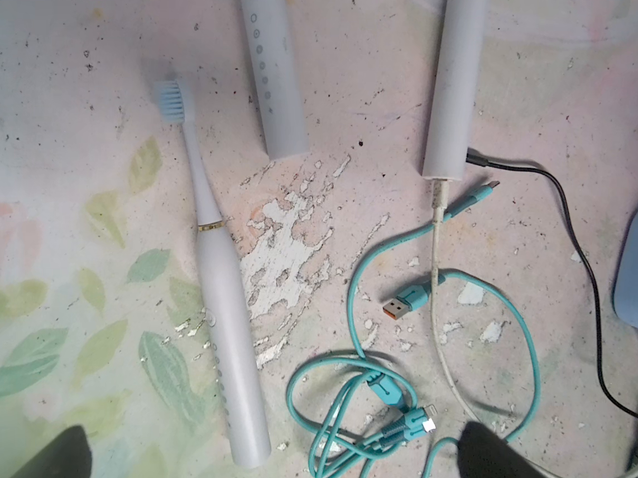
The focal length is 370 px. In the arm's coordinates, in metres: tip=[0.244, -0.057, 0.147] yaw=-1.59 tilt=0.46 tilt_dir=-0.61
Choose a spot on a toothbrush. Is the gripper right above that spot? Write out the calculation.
Toothbrush: at (216, 252)
Going straight down, the gripper lands at: (216, 295)
Offset right in the picture: about 0.000 m
Offset up in the picture: about 0.022 m
Picture right, in the arm's axes = (cos(yaw), sin(yaw)) = (cos(-1.59), sin(-1.59)) = (-0.019, -1.000)
Picture up, in the arm's axes = (-sin(yaw), cos(yaw)) = (1.000, -0.019)
Move = offset right * picture right + offset up * picture up = 0.000 * (-0.019, -1.000) + 0.022 * (1.000, -0.019) = (0.022, 0.000) m
Target = tip + move = (0.244, -0.057) + (0.022, 0.000) = (0.266, -0.057) m
Distance to move = sqrt(0.022^2 + 0.000^2) = 0.022 m
Lined up (within 0.02 m)? 0.022 >= 0.02, so no
